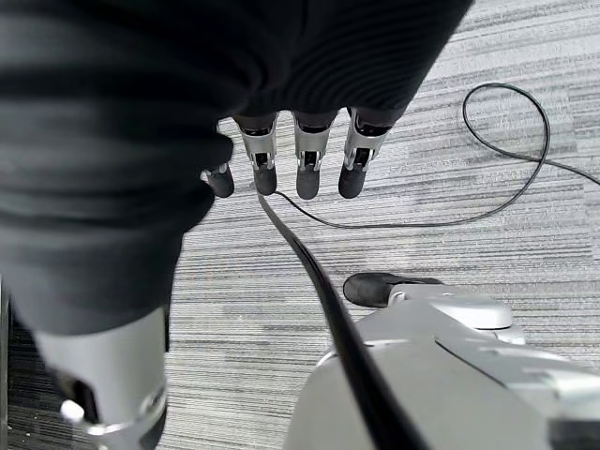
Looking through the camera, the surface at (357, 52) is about 3 inches away.
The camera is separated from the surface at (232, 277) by 27 inches.
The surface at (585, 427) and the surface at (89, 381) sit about 6 inches from each other.
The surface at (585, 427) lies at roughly 4 inches from the camera.
